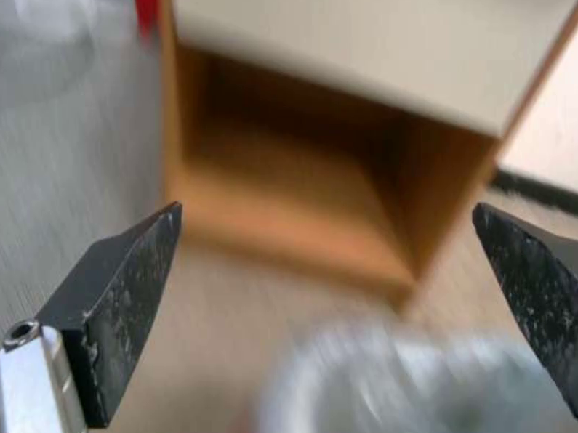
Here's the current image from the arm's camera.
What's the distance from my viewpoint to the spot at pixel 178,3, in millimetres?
335 millimetres.
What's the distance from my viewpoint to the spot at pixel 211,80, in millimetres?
658 millimetres.
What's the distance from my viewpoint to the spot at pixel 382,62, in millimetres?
355 millimetres.
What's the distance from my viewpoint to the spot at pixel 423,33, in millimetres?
336 millimetres.
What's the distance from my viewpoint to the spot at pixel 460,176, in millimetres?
457 millimetres.
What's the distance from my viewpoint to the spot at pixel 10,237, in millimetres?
465 millimetres.
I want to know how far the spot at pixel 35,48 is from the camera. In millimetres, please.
670 millimetres.
